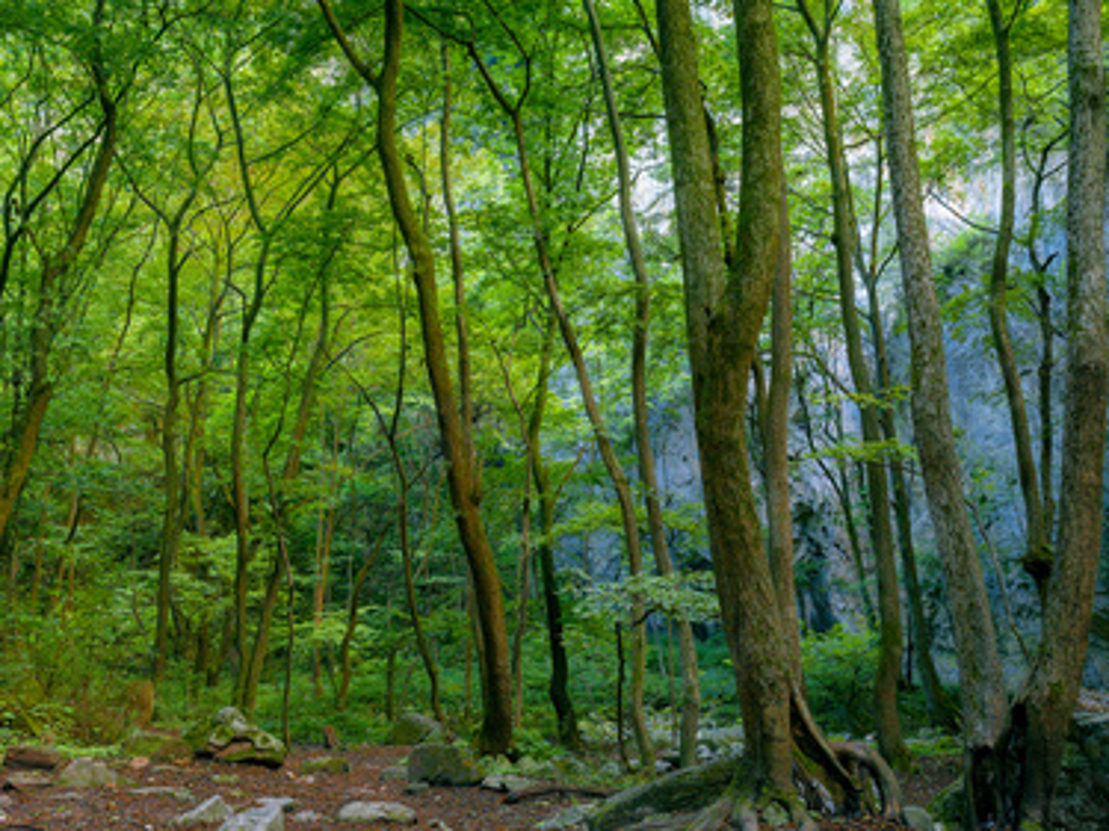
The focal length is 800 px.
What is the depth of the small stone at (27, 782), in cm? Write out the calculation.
Endpoints: (3, 781), (52, 781)
Real span ≈ 32.6 cm
Apparent span = 52 - 3 = 49 px
Depth = focal length · real span / apparent span = 800 · 32.6 / 49 = 532.2 cm
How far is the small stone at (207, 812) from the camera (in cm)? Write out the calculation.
Endpoints: (178, 825), (224, 799)
Real span ≈ 29.3 cm
Apparent span = √((224 - 178)² + (825 - 799)²) = 53 px
Depth = focal length · real span / apparent span = 800 · 29.3 / 53 = 442.3 cm
